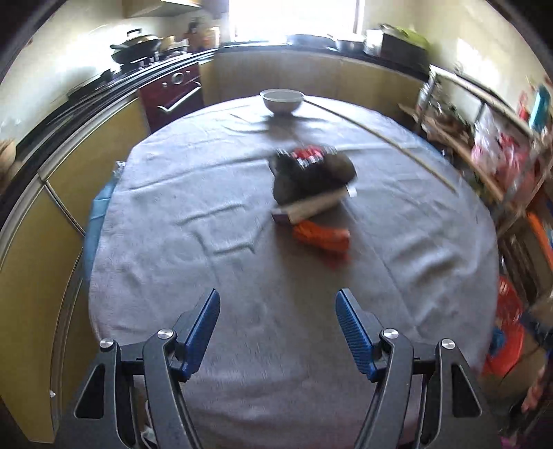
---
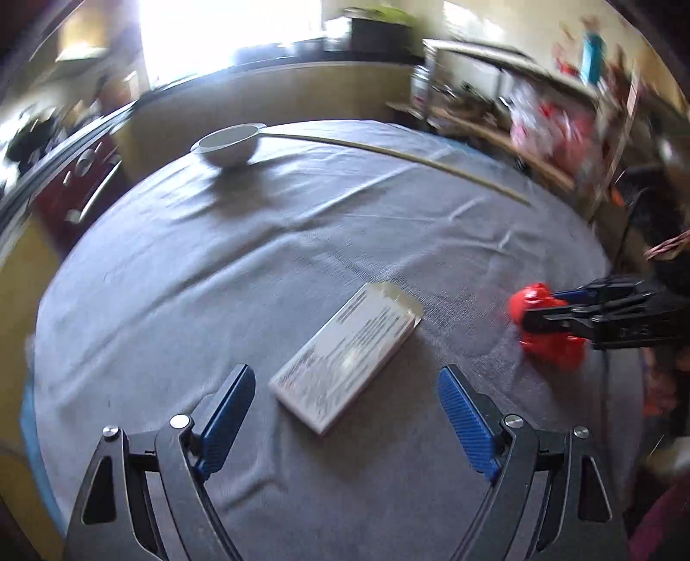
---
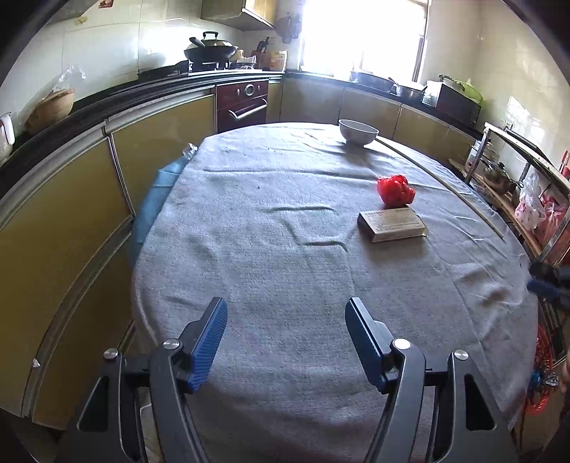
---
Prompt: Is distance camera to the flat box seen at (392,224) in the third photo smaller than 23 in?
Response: yes

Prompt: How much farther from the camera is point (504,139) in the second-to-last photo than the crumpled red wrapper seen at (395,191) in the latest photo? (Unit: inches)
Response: 12.0

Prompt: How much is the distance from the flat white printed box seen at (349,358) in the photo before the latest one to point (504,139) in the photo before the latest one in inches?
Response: 33.9

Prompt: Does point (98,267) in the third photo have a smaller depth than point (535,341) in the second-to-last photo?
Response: no

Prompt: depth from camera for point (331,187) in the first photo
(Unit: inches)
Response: 9.9

